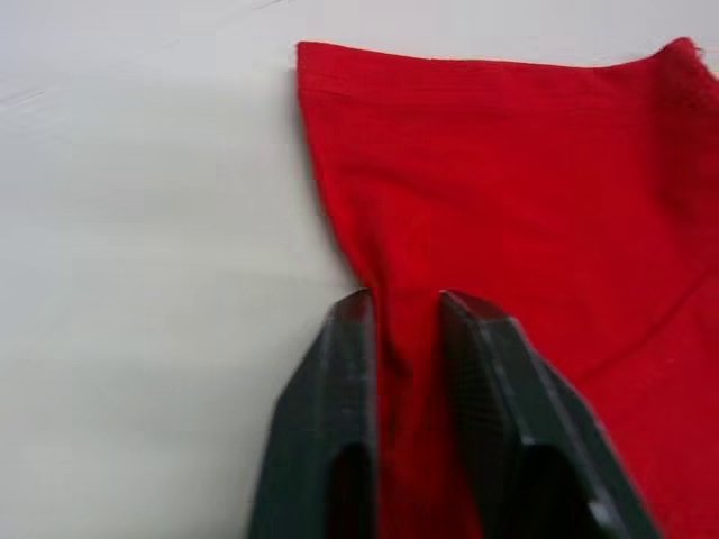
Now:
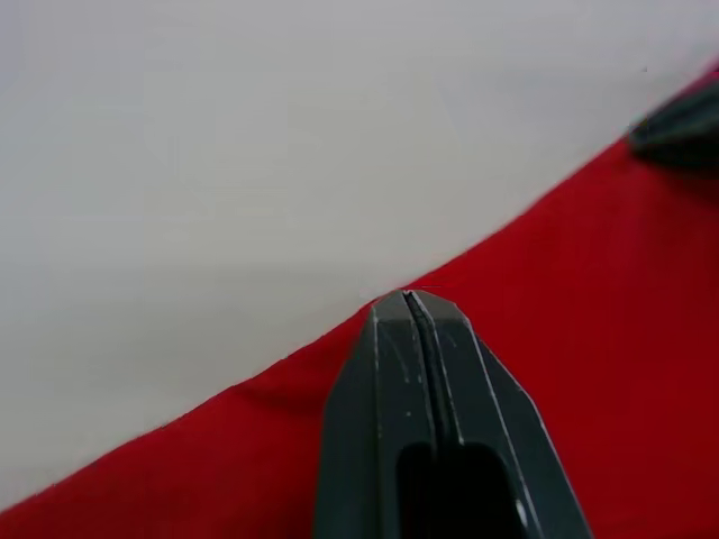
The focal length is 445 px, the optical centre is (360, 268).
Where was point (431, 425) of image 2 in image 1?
on the gripper
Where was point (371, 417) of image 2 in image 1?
on the gripper
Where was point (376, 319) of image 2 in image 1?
on the gripper
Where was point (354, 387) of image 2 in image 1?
on the gripper
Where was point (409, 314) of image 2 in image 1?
on the gripper
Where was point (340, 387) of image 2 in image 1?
on the gripper
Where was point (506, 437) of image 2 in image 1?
on the gripper
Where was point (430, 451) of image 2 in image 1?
on the gripper
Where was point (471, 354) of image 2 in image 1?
on the gripper
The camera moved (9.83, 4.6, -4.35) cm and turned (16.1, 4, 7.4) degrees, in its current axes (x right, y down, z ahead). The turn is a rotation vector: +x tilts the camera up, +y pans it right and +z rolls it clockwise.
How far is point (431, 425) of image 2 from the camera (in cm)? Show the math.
In image 1: it moves with the camera, so can't triangulate
Depth by eye ~ 5.8 cm
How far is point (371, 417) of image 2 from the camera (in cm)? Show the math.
In image 1: it moves with the camera, so can't triangulate
Depth by eye ~ 5.8 cm
